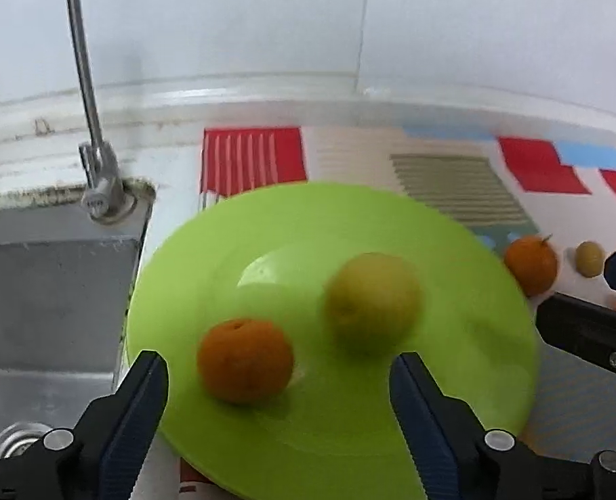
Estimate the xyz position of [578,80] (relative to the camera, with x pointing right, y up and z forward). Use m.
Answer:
(0.327, 0.201, 0.392)

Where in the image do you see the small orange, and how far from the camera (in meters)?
(244, 359), 0.161 meters

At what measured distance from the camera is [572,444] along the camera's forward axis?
0.570 feet

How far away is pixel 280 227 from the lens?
270mm

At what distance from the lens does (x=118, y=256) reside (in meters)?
0.297

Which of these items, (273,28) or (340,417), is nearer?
(340,417)

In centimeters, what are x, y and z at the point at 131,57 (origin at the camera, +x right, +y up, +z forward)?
(-15.5, 17.4, 32.1)

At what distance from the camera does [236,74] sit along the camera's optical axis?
351 mm

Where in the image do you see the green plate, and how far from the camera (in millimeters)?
[474, 368], 200 millimeters

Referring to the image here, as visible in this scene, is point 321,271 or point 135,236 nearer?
point 321,271

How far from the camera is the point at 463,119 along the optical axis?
397 mm

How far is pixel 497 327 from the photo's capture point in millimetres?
216

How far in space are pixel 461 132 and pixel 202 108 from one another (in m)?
0.257

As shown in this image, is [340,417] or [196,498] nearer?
[196,498]

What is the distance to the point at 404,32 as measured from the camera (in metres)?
0.343

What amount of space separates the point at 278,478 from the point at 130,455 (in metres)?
0.086

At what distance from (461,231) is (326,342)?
0.123 metres

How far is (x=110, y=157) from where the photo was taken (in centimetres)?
28.6

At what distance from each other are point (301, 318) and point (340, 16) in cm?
26.7
